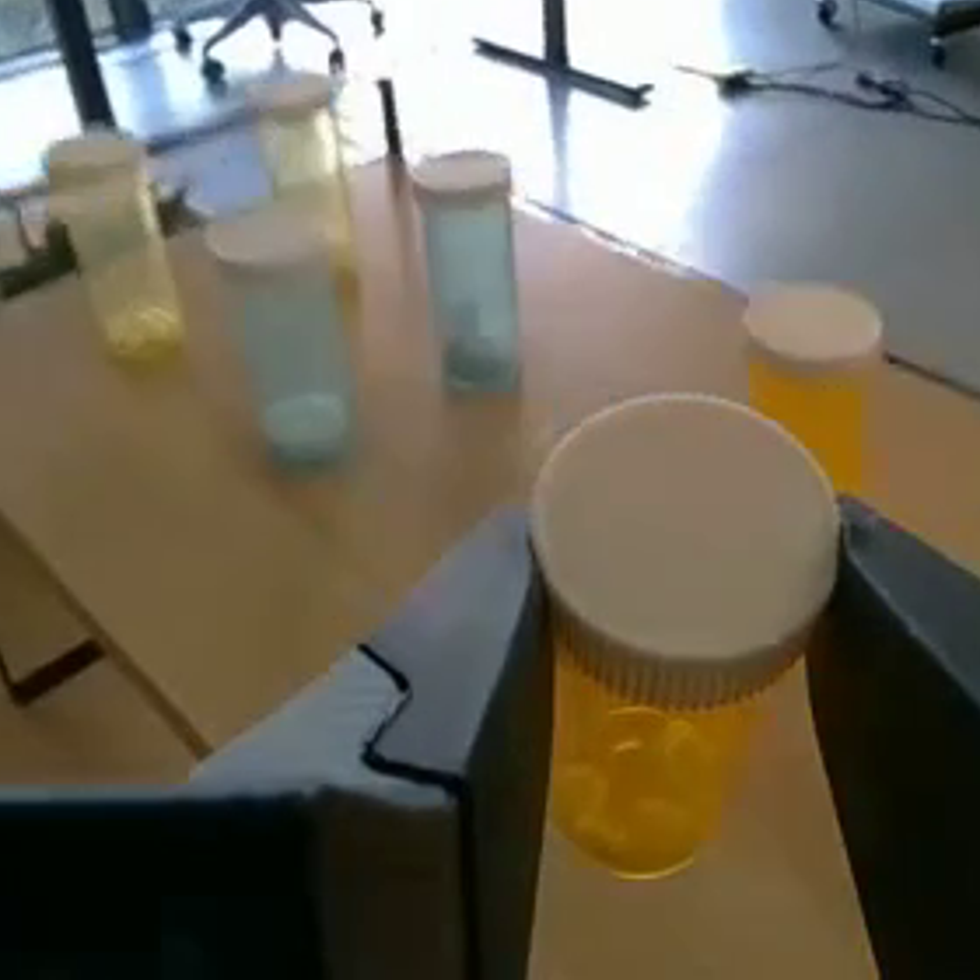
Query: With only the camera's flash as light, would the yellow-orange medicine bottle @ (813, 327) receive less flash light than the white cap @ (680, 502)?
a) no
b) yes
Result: b
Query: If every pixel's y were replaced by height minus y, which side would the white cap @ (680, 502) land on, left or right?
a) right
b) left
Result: a
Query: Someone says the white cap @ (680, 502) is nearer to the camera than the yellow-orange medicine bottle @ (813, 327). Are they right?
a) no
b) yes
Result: b
